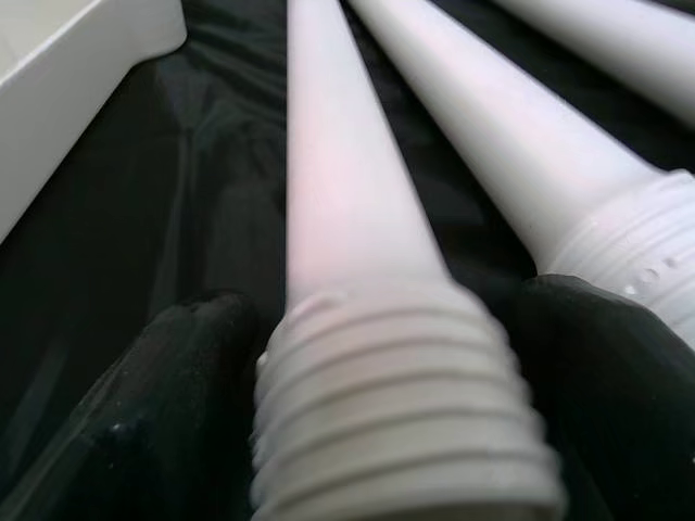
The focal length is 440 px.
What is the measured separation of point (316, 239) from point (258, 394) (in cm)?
3.5

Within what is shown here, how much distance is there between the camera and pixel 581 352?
68 mm

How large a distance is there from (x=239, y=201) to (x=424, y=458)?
114mm

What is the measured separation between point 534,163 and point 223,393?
9.1 cm

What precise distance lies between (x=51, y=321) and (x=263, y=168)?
0.084 m

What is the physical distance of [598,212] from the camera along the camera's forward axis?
0.092 metres

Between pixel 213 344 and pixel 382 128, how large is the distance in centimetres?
7.5

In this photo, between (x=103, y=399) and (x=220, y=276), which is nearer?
(x=103, y=399)

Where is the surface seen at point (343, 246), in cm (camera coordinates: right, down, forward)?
(-0.1, -0.1, 8.6)

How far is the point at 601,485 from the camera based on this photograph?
0.210 feet

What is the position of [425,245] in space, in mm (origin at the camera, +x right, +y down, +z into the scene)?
(16, -2, 92)

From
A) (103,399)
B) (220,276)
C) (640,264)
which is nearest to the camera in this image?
(103,399)

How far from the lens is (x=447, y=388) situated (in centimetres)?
6.2

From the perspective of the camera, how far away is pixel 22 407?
10.1 centimetres

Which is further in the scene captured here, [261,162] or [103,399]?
[261,162]

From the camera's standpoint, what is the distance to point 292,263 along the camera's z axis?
94 millimetres

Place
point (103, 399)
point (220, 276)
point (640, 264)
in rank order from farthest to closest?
point (220, 276) > point (640, 264) > point (103, 399)

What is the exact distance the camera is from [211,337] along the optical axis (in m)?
0.070

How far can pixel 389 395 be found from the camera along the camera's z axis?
6.1 cm

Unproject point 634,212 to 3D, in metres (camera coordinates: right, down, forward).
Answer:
(0.057, -0.008, 0.087)

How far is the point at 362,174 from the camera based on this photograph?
0.102 meters

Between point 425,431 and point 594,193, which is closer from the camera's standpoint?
point 425,431
